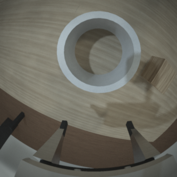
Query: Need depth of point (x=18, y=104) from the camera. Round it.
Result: 151 centimeters
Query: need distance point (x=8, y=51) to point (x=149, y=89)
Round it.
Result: 33 centimeters
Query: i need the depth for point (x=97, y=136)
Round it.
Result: 161 centimeters
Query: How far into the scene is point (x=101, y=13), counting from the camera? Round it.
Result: 6 centimeters
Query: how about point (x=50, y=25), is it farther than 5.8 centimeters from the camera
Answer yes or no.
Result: Yes
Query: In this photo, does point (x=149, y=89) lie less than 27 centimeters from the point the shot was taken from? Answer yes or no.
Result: Yes
